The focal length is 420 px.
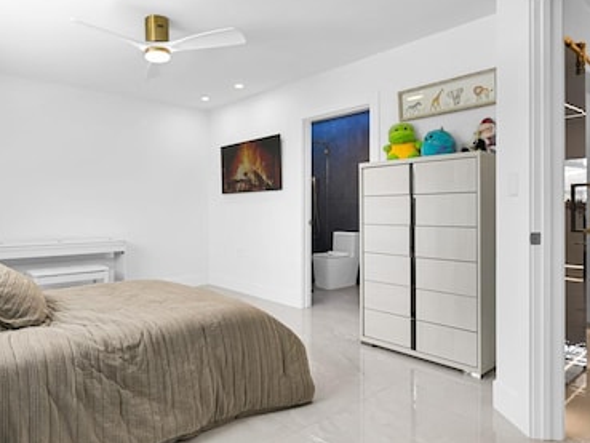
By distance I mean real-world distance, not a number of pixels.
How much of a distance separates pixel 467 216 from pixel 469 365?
99cm

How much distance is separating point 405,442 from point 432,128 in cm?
255

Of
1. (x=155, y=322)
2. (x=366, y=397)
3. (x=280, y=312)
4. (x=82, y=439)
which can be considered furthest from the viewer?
(x=280, y=312)

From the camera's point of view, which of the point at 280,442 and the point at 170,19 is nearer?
the point at 280,442

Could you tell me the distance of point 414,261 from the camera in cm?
334

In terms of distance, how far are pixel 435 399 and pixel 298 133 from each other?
10.0ft

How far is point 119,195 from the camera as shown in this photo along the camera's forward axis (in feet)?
16.2

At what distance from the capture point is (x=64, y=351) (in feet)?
5.18

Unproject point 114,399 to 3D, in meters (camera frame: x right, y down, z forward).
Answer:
(-0.78, 0.76, 1.68)

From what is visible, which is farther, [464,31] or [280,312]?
[280,312]

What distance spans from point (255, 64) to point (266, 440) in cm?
335

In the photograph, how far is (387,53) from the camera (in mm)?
3991

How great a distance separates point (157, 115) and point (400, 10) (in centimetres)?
332

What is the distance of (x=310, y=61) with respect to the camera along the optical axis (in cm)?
416

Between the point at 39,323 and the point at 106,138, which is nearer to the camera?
the point at 39,323

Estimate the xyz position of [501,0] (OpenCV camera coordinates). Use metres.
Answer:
(1.07, -1.19, 2.46)

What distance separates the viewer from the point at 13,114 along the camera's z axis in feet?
13.2

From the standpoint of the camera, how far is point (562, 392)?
7.40 feet

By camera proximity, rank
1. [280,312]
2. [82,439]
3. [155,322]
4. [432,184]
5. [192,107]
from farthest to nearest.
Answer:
1. [192,107]
2. [280,312]
3. [432,184]
4. [155,322]
5. [82,439]

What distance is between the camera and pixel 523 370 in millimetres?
2291

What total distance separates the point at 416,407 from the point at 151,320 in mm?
1567

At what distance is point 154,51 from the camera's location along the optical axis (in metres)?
2.85

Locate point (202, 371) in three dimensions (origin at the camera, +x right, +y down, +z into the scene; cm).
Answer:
(-46, 73, 199)
